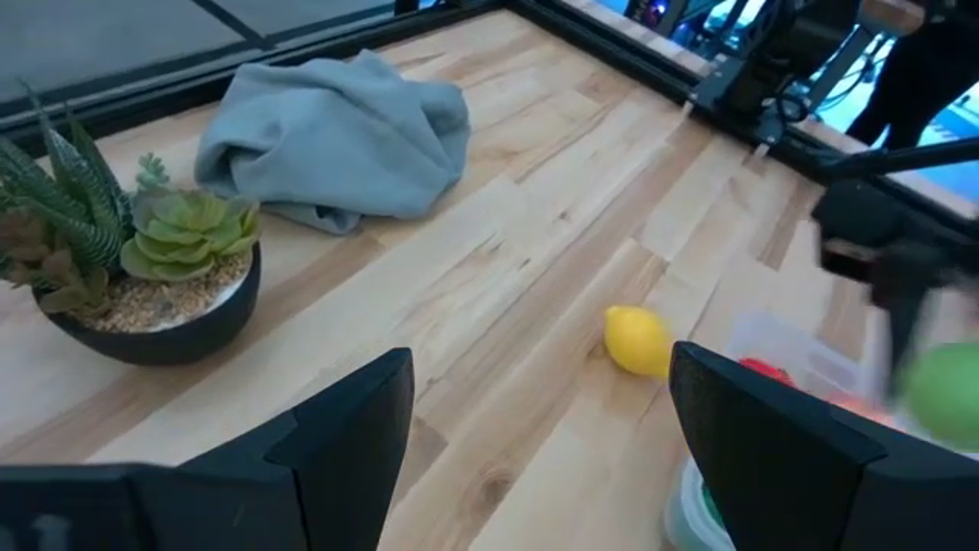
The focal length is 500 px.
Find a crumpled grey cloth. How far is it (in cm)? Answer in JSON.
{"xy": [338, 138], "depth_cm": 36.7}
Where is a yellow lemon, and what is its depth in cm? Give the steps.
Location: (638, 340)
Edges: (632, 373), (641, 306)
Span in pixels = √((641 − 632)² + (373 − 306)²) = 68 px
True span ≈ 4.7 cm
Distance from the camera = focal length × true span / span in pixels = 500 × 4.7 / 68 = 34.6 cm
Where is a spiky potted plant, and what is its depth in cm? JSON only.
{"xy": [130, 262], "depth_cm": 24.0}
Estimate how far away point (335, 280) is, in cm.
35.1
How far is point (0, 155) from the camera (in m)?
0.205
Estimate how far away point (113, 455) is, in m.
0.251
